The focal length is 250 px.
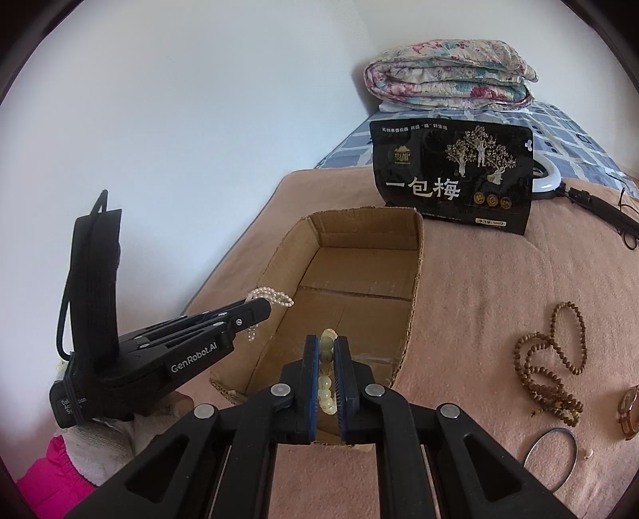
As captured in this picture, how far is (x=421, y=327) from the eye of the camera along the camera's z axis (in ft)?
0.786

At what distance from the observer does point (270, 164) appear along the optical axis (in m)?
0.543

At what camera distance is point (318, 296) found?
1.027 feet

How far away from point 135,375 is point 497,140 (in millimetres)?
390

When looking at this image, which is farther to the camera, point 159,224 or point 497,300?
point 159,224

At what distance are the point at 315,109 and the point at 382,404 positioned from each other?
0.796 metres

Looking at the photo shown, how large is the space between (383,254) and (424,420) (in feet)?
0.897

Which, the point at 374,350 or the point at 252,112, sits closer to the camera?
the point at 374,350

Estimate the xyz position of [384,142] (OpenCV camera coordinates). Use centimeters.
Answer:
(9.2, -19.6, 30.9)

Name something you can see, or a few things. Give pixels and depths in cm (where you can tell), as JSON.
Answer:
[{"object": "watch", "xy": [628, 407]}, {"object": "pink blanket", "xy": [479, 278], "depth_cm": 24.6}, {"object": "thin bangle", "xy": [553, 459]}, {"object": "black pouch", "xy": [451, 175], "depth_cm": 27.8}]

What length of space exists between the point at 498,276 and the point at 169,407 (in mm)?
341

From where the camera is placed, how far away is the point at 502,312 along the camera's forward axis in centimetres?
20.9

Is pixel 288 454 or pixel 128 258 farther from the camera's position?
pixel 128 258

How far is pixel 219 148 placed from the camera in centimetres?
41.9

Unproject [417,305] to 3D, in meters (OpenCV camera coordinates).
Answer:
(0.107, 0.031, 0.259)

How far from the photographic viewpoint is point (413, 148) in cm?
28.9

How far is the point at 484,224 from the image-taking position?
286 millimetres

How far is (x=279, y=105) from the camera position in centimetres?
51.8
